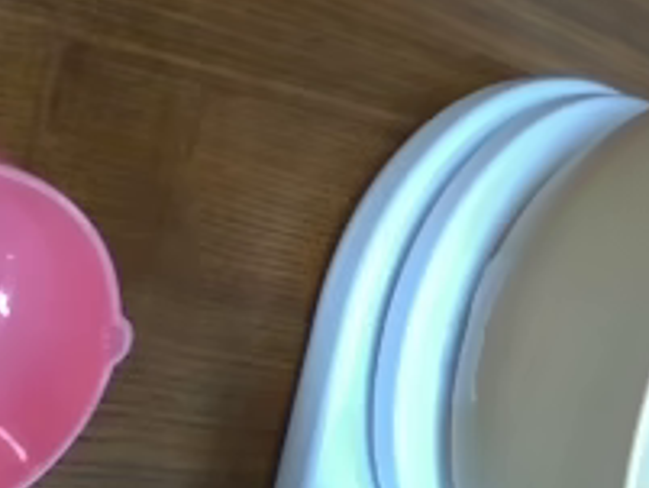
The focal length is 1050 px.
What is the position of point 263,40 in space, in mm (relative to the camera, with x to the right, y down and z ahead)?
(-16, -49, 254)

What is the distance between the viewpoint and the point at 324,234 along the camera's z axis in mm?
274

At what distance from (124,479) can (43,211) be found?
0.090 meters

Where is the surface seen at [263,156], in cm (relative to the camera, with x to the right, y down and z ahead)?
(-1.6, -2.1, 25.9)

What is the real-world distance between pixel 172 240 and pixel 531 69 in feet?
0.414

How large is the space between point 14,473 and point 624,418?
0.372 ft

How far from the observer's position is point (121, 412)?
0.243m

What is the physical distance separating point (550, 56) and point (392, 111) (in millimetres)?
63

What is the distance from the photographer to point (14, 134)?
0.713ft

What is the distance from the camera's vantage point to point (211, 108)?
0.247 metres

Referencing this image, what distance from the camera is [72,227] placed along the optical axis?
0.184 m

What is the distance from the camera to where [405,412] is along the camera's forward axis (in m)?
0.249

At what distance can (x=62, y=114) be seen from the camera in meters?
0.224

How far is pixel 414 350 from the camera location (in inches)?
9.73

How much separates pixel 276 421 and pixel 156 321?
0.047 meters

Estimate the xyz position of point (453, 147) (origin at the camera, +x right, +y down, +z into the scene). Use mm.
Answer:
(31, -23, 264)

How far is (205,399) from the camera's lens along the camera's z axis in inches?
10.15
